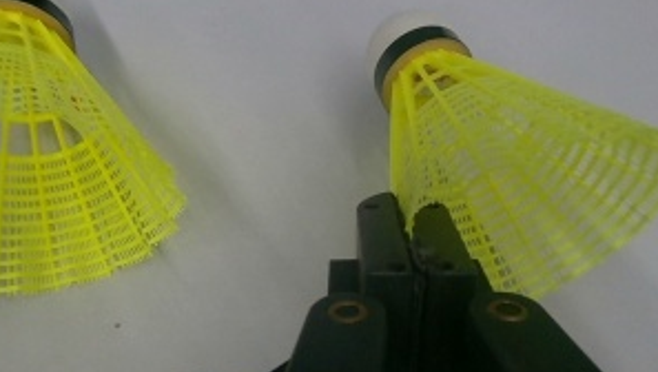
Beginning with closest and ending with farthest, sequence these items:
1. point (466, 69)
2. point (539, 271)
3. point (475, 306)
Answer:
1. point (475, 306)
2. point (466, 69)
3. point (539, 271)

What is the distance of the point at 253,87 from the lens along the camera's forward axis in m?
0.150

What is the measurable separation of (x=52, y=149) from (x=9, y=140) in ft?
0.035

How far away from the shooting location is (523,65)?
163mm

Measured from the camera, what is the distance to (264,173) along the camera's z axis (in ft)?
0.465

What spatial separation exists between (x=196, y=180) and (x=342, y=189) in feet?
0.137

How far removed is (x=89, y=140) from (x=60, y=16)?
0.105 feet

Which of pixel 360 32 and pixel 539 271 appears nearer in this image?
pixel 539 271

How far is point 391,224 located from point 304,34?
0.089 metres

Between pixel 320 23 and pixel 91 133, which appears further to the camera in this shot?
pixel 320 23

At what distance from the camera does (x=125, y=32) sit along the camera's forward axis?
0.152 meters

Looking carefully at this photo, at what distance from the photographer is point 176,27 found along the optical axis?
0.505 feet

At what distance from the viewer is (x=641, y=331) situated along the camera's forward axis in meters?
0.138

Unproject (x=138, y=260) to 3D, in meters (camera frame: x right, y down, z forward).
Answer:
(-0.050, 0.020, 0.130)

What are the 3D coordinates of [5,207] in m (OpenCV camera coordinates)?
(-0.082, 0.005, 0.126)

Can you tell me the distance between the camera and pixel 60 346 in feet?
0.402

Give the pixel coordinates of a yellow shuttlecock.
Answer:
(519, 173)

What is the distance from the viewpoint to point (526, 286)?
0.415 feet
